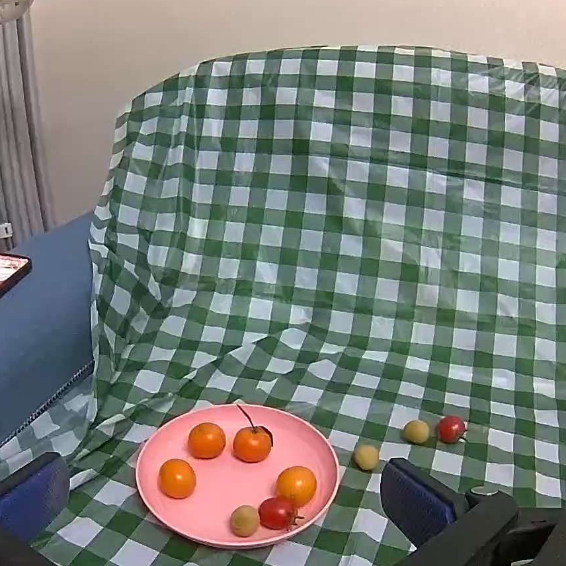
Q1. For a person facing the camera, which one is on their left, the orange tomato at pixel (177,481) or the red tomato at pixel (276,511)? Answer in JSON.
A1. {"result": "the red tomato"}

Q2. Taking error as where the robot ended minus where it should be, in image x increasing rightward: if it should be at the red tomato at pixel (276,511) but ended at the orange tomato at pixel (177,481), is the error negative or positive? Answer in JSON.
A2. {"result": "negative"}

